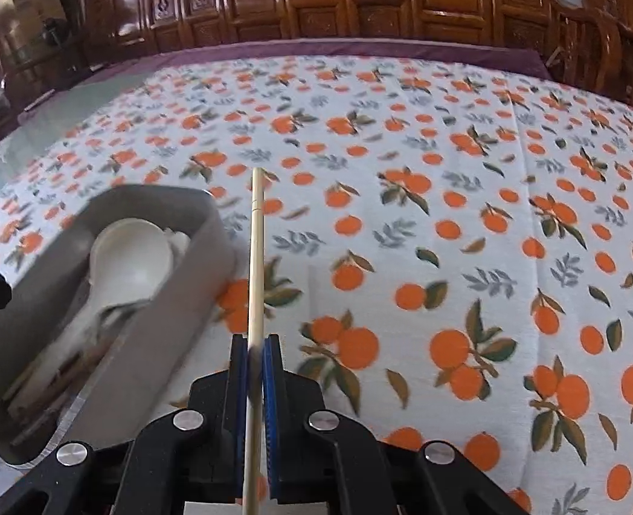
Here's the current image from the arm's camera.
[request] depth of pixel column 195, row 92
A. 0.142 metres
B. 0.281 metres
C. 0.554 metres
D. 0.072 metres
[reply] C
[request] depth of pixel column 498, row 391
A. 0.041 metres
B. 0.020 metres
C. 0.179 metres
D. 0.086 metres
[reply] C
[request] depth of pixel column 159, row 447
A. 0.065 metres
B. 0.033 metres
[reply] A
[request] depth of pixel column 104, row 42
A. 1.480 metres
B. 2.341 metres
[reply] A
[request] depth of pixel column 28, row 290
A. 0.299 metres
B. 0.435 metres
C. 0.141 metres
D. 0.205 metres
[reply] D
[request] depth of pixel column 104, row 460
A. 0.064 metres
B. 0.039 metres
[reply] A
